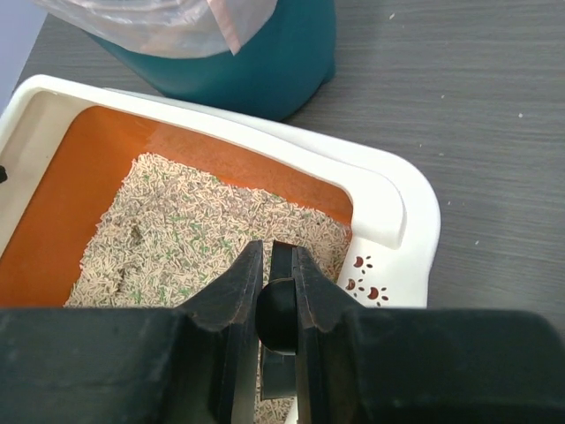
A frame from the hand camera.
Judging by eye, point (x=236, y=44) is 210 mm from the camera.
In this image, the depth of point (x=168, y=106) is roughly 236 mm.
Straight-line distance, point (x=498, y=78) to point (x=540, y=100): 43 mm.
Measured from the camera, point (x=214, y=132) is 224 mm away.
Point (x=4, y=127) sits 288 mm from the camera.
Point (x=498, y=78) is at a depth of 333 mm.
The distance between the camera and point (x=540, y=100) comes out to 316 mm.
Point (x=338, y=271) sits 327 mm from the camera.
